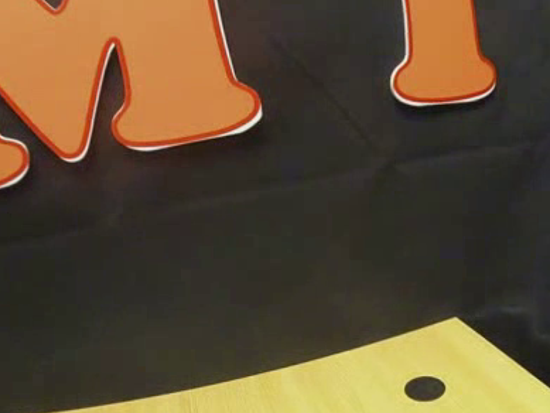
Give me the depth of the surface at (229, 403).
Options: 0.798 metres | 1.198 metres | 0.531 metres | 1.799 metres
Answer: 0.531 metres
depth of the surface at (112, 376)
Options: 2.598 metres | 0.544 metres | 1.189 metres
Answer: 0.544 metres
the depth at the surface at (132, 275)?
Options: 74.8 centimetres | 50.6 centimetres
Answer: 50.6 centimetres
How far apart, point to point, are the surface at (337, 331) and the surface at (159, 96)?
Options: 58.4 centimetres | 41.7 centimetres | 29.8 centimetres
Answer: 41.7 centimetres
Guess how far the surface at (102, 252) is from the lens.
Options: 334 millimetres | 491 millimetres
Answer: 491 millimetres
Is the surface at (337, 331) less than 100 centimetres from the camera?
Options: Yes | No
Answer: Yes
